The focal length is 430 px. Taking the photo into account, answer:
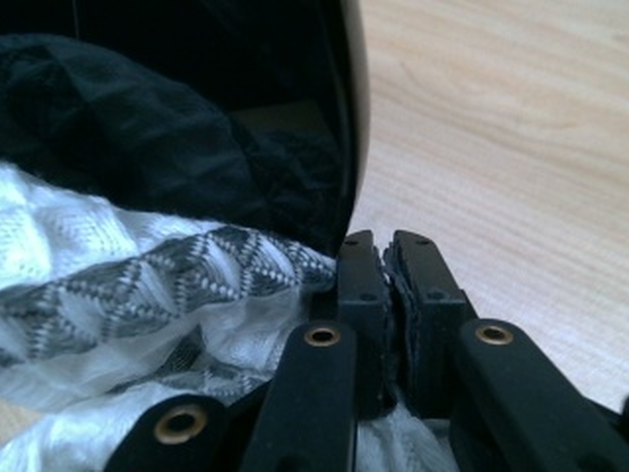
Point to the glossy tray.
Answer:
(227,97)

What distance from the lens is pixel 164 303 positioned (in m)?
0.07

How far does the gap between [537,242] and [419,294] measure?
7.2 cm

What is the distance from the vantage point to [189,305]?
7.2 centimetres

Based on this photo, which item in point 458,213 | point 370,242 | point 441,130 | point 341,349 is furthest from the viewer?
point 441,130

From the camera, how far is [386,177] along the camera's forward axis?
0.497ft

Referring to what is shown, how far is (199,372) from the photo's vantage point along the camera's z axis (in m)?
0.09

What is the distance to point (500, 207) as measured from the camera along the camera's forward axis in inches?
5.40

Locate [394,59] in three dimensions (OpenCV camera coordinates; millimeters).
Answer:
(36, -78, 187)

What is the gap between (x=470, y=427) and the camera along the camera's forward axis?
66mm

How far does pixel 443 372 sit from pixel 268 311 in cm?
3.4

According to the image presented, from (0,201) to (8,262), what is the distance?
0.035 feet

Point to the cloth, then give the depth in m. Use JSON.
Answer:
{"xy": [79, 286], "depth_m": 0.066}

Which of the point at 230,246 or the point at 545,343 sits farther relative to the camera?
the point at 545,343

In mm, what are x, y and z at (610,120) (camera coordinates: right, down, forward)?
(110, -43, 149)

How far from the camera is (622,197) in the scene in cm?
13.1

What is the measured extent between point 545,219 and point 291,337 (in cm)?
10.3

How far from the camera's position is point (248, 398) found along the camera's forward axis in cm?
6.5

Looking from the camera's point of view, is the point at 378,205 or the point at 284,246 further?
the point at 378,205
